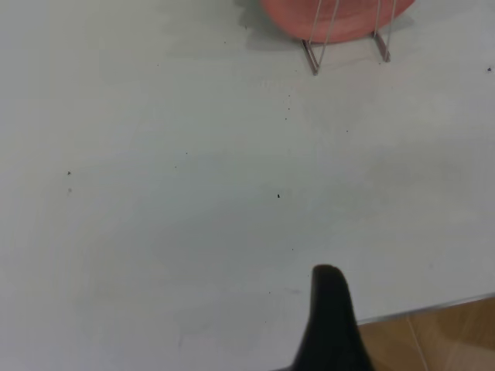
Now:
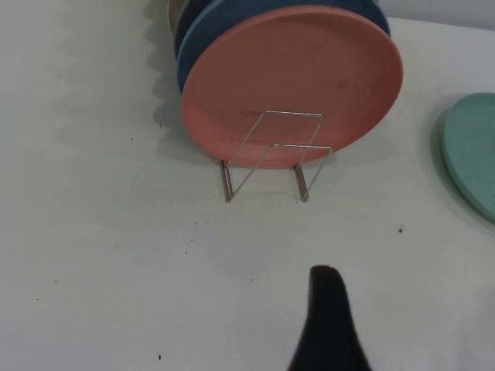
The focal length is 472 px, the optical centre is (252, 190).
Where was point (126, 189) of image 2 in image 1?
[229, 80]
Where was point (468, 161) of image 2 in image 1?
out of view
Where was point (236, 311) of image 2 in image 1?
[340, 153]
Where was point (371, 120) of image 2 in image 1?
out of view
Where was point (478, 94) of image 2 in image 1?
out of view
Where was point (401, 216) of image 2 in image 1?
[484, 57]
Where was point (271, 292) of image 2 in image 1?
[368, 135]
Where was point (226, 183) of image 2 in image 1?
[311, 60]
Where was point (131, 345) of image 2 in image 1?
[259, 187]
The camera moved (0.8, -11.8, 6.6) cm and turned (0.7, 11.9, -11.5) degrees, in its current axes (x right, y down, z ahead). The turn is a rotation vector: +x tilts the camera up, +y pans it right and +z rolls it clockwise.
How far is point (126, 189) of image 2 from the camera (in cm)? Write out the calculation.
In image 1: (229, 80)
Lens distortion: small
Without the rotation = (229, 80) rotated by (-0.7, -11.9, 11.5) degrees = (152, 71)
Disparity in y = 71 - 189 = -118 px
Pixels from centre = 71 - 190 = -119 px
Depth = (focal length × move down - pixels from centre × move ahead) / disparity = (472 × (-11.8) - (-119) × 6.6) / (-118) = (-5569.6 - (-785.4)) / (-118) = -4784.2 / (-118) = 40.5 cm
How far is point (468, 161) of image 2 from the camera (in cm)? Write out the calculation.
In image 1: out of view, so can't triangulate
Estimated depth ≈ 52.8 cm
